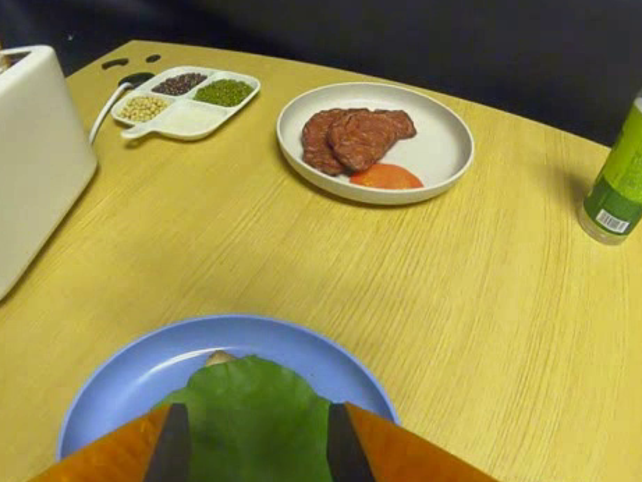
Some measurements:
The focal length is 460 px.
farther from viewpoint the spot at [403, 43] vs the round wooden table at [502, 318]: the spot at [403, 43]
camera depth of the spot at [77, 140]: 37.1 cm
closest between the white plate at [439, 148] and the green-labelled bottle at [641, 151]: the green-labelled bottle
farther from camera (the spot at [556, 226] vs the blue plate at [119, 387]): the spot at [556, 226]
